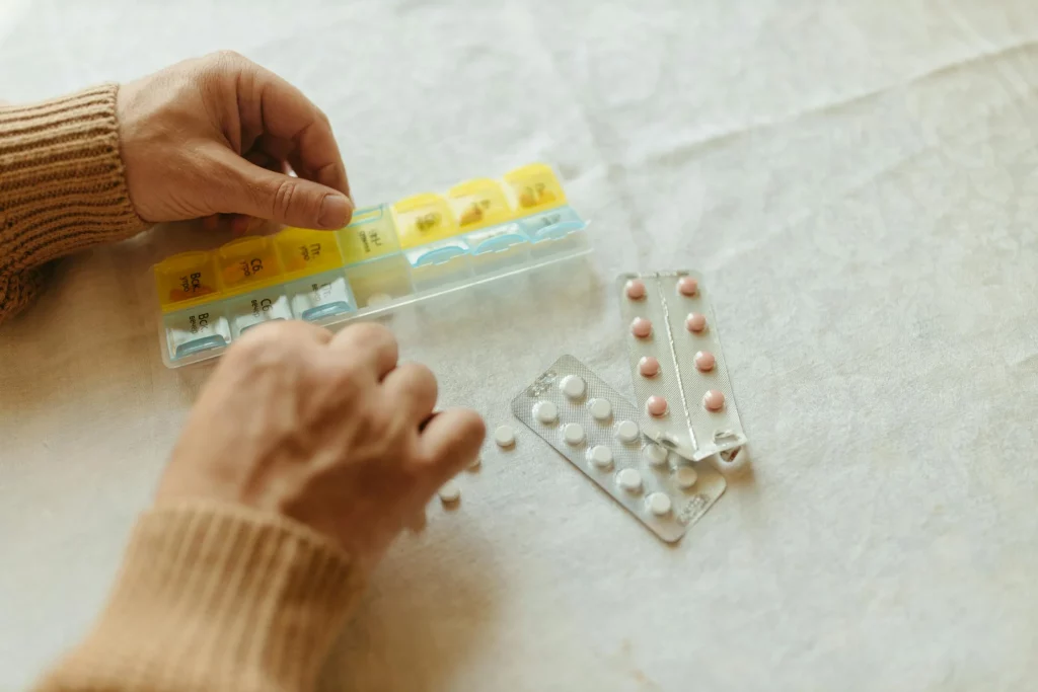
- the weekly pill organizer observed depth: 58 centimetres
- closer to camera (the blister pack located at (615, 449) vs the spot at (955, 104)): The blister pack located at (615, 449)
- the spot at (978, 98) depth from viewpoint: 65 centimetres
